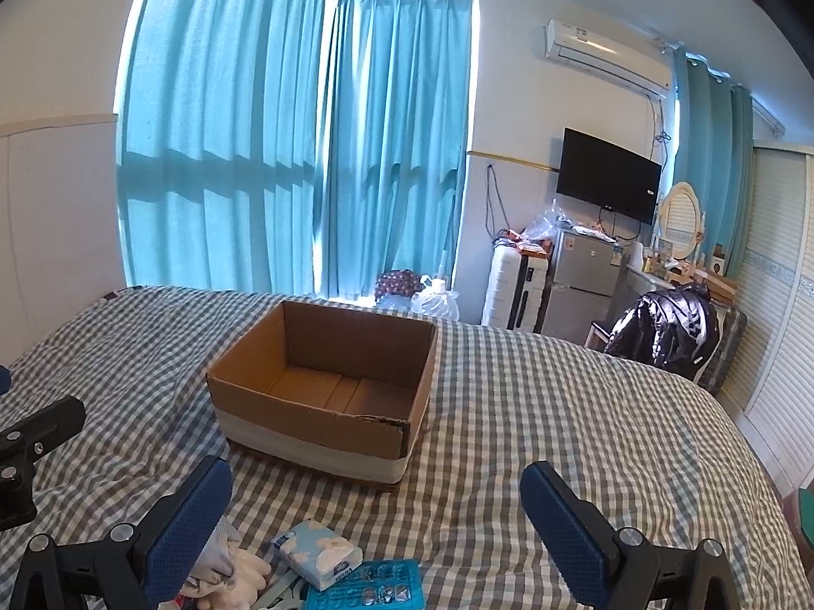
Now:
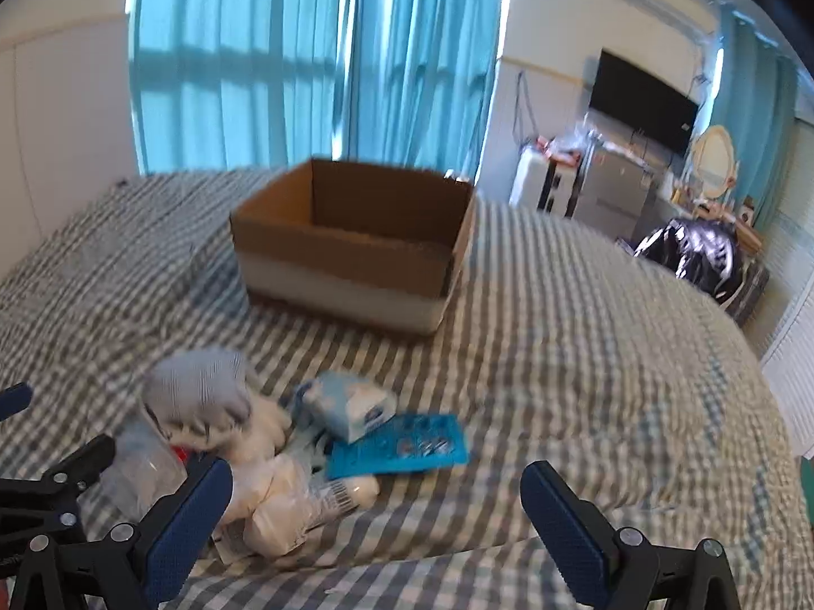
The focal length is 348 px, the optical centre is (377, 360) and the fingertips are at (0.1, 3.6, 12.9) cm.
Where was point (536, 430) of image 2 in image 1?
[494, 566]
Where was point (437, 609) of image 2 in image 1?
out of view
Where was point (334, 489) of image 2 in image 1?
out of view
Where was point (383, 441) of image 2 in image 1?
[350, 589]
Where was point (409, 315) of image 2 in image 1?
[374, 470]
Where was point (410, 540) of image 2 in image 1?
out of view
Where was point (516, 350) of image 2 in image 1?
[478, 488]
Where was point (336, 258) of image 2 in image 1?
[301, 425]
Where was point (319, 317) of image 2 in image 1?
[293, 467]
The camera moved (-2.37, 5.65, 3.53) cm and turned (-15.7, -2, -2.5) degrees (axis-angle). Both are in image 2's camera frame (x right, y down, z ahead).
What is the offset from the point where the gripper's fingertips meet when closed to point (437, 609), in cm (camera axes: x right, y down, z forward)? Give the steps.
In image 1: out of view, so can't triangulate
Depth by eye: about 14.2 cm
Right of the camera: about 3.1 cm
Down from the camera: about 12.7 cm
Offset = (right, down, depth) - fingertips = (3.1, 12.7, 14.2) - (0.1, 3.6, 12.9) = (3.0, 9.1, 1.3) cm
Between the fingers? no
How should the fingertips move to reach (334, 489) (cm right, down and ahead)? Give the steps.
In image 1: out of view, so can't triangulate
Depth by eye: about 21.0 cm
Right of the camera: about -2.7 cm
Down from the camera: about 8.3 cm
Offset = (right, down, depth) - fingertips = (-2.7, 8.3, 21.0) - (0.1, 3.6, 12.9) = (-2.8, 4.7, 8.1) cm
Between the fingers? no
